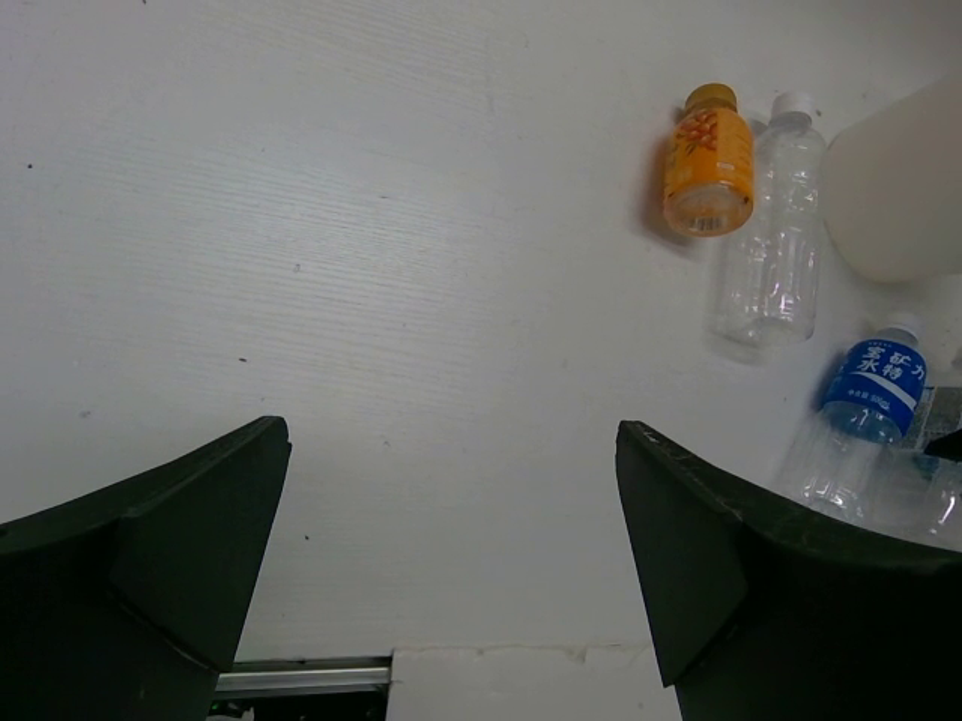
If this photo were rotated 90 degrees counterclockwise, would the blue-labelled bottle seen at <869, 401> be below or above the orange bottle seen at <710, 173>? Answer: above
Measuring x from the photo's centre, increasing to the left, is the white cap seen at <789, 101>'s horizontal error negative or positive? Answer: negative
Which way would a fan aimed from the blue-labelled bottle seen at <869, 401> at the orange bottle seen at <710, 173> push the air, left or right as seen by the camera? Answer: left
Suppose I mirror this picture across its horizontal axis. Would the white cap seen at <789, 101> then appear on the right or left? Answer: right
